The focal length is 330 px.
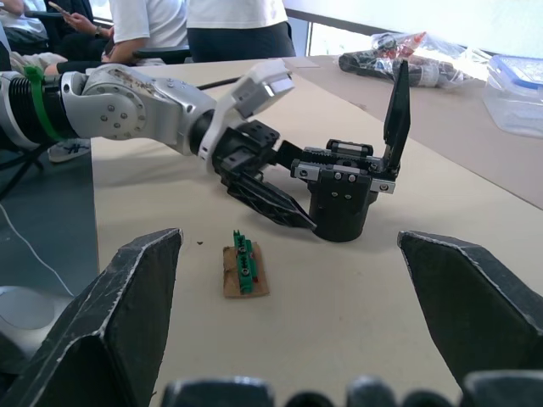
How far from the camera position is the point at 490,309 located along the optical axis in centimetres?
6.6

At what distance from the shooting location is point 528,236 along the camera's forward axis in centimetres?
28.6

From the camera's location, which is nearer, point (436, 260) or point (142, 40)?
point (436, 260)

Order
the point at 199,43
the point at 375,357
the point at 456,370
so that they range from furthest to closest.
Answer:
the point at 199,43 > the point at 375,357 > the point at 456,370

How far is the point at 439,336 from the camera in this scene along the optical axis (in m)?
0.084

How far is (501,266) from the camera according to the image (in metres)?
0.070

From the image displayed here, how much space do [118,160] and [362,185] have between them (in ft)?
0.872

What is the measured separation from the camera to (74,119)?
28.6 cm

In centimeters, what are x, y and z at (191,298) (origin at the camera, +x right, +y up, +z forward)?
(-5.3, -6.3, 21.9)

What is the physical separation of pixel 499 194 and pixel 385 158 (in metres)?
0.181

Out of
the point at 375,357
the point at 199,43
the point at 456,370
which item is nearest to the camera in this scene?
the point at 456,370

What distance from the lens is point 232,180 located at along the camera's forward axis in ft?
0.907

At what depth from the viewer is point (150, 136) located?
1.020 ft

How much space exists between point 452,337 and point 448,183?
31.7cm

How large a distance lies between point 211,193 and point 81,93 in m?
0.141

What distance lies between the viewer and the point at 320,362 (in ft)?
0.614

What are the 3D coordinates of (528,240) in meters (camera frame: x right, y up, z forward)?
(0.219, -0.032, 0.283)

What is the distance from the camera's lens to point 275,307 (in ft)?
0.711

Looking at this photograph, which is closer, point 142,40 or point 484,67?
point 484,67

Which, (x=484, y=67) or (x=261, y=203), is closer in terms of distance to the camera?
(x=261, y=203)

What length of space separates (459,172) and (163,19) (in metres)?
1.230

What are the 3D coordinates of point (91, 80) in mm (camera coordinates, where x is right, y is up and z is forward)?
(-156, 106, 285)

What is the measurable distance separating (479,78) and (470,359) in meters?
0.741
